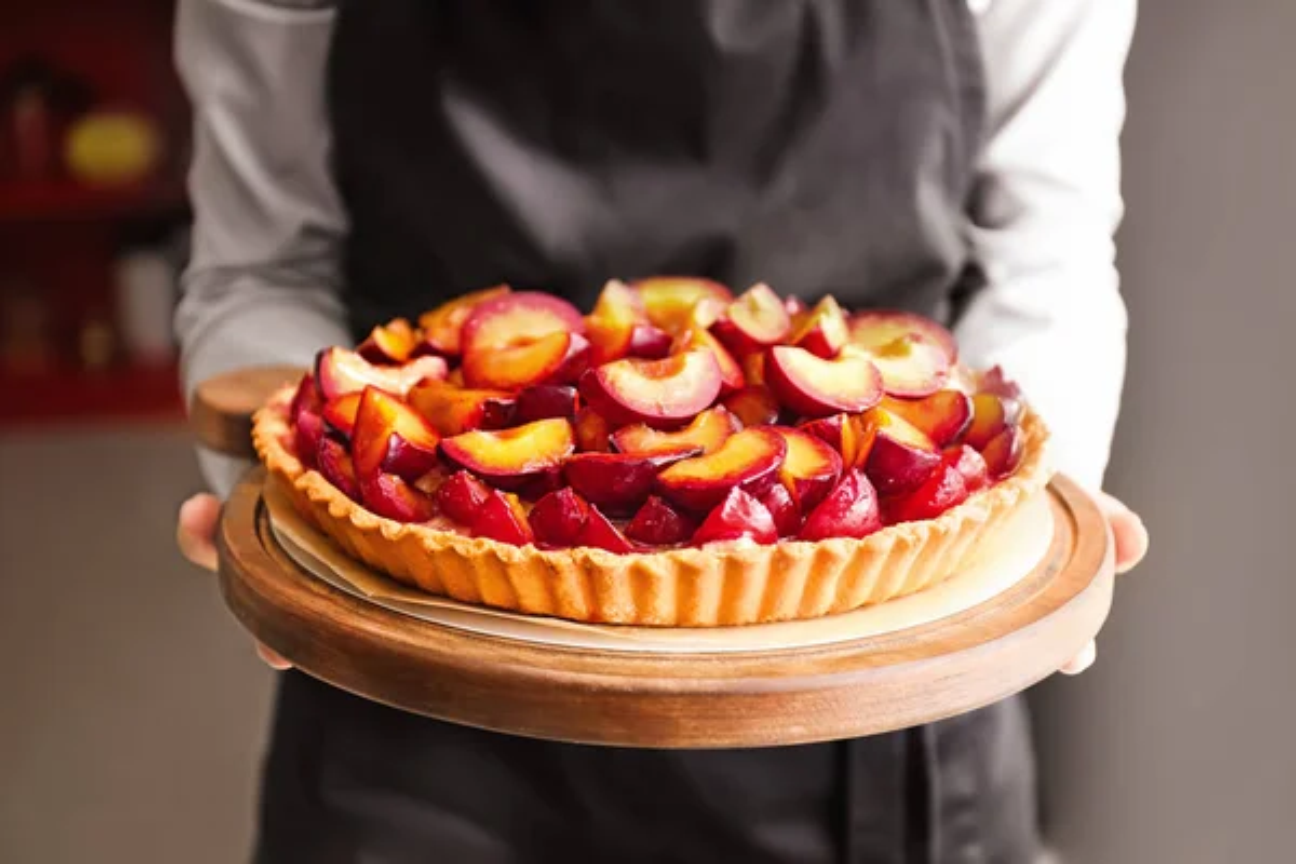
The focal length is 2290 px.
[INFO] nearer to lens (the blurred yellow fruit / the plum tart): The plum tart.
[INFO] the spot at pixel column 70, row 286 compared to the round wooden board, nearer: The round wooden board.
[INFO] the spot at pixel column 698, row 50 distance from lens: 0.869 m.
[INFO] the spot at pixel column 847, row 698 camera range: 0.676 m.
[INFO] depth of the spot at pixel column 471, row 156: 0.882 m.
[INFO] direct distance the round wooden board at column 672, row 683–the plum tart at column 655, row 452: 0.086 m.
